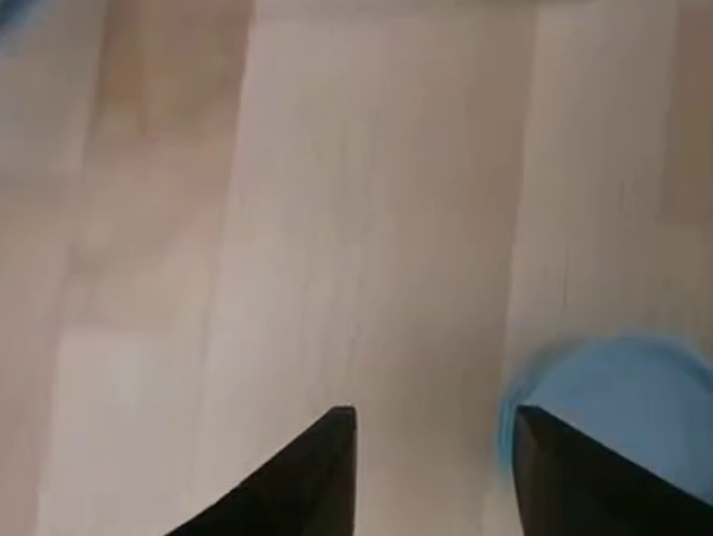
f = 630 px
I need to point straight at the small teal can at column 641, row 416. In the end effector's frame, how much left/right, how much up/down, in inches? right 2.5, down 1.2
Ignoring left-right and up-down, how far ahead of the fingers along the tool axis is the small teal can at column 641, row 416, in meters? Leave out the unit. 0.059
